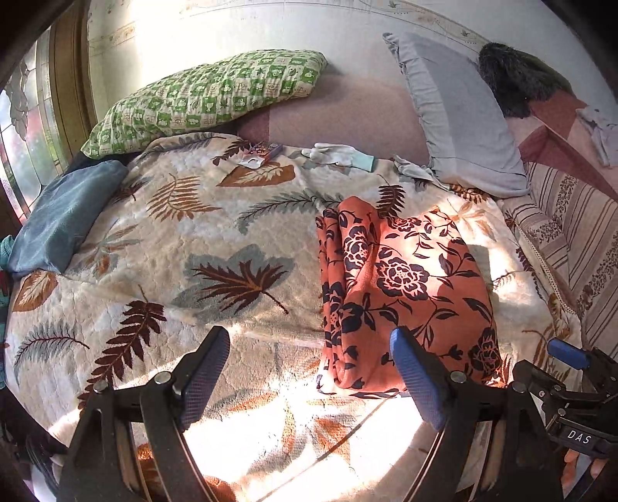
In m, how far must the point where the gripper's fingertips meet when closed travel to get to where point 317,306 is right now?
0.151

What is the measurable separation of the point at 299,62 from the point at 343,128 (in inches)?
8.23

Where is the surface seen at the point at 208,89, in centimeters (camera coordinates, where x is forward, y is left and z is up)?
(41.0, 23.7, 41.9)

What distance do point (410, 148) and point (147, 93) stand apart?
2.343 ft

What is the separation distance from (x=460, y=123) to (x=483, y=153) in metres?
0.094

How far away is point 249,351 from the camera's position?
0.233 meters

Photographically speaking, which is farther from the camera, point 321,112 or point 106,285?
point 321,112

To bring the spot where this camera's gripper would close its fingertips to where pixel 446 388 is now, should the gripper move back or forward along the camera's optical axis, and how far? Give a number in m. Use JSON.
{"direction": "back", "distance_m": 0.067}

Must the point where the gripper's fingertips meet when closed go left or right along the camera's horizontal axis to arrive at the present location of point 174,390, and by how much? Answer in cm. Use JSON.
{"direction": "left", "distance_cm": 4.6}

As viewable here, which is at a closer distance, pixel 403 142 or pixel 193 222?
pixel 193 222

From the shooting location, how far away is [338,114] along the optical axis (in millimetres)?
516

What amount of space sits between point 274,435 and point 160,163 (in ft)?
1.947

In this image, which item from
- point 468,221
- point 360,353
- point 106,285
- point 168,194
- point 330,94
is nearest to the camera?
point 360,353

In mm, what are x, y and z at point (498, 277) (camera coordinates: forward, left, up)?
(345, -363, -23)

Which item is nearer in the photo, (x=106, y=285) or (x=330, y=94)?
(x=106, y=285)

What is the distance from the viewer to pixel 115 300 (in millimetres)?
231

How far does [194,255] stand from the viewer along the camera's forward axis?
311 millimetres

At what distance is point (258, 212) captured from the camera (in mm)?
385

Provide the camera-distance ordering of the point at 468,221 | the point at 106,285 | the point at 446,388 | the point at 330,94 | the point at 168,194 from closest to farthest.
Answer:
the point at 446,388
the point at 106,285
the point at 168,194
the point at 468,221
the point at 330,94

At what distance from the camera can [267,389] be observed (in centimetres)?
20.8

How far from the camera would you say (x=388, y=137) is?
52.7cm

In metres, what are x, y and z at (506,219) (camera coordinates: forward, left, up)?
(0.470, -0.542, 0.127)

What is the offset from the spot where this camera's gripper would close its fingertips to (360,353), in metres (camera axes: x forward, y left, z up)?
(0.055, -0.044, -0.039)

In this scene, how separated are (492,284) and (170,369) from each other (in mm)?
495

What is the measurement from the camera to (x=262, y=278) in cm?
30.1

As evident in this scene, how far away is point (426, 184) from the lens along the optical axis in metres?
0.524

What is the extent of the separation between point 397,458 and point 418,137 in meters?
0.673
